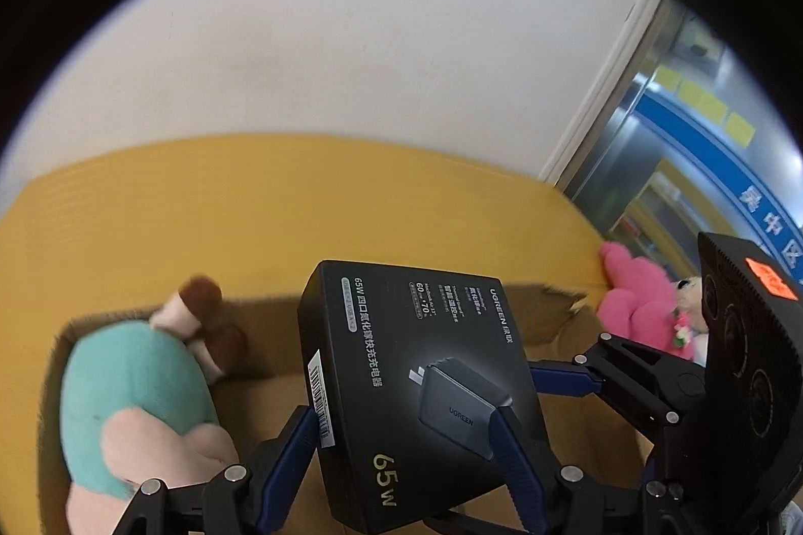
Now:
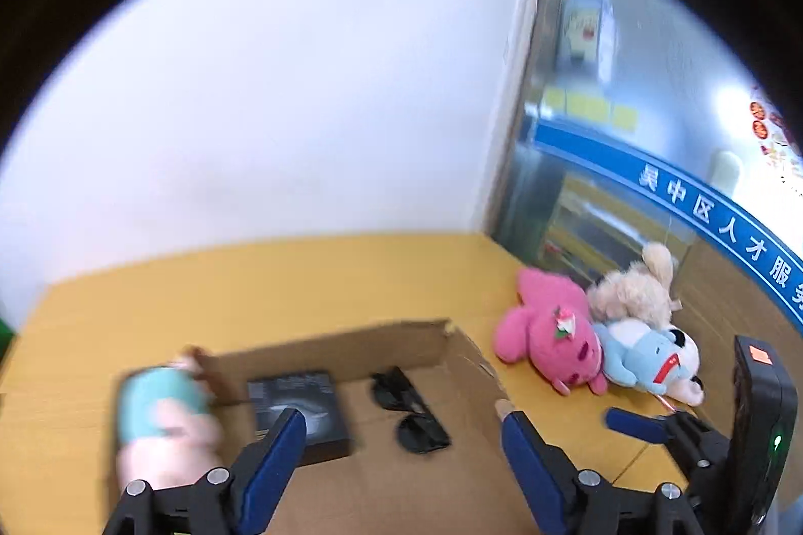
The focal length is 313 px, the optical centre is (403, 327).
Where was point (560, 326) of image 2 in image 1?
[678, 334]
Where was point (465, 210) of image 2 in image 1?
[545, 157]
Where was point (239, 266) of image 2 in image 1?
[273, 158]
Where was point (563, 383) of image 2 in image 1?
hidden
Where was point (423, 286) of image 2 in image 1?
[510, 231]
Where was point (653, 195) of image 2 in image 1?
[749, 215]
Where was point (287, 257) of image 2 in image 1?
[340, 157]
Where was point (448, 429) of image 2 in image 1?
[559, 441]
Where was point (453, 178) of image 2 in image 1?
[544, 118]
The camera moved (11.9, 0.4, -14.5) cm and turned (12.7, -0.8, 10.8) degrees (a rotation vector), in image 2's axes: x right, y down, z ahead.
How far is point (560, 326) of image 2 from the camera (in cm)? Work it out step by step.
In image 1: (678, 334)
Lens distortion: too large to triangulate
Estimated depth ~ 41.7 cm
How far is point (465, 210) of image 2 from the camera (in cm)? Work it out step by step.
In image 1: (545, 157)
Lens distortion: too large to triangulate
Estimated depth ~ 91.4 cm
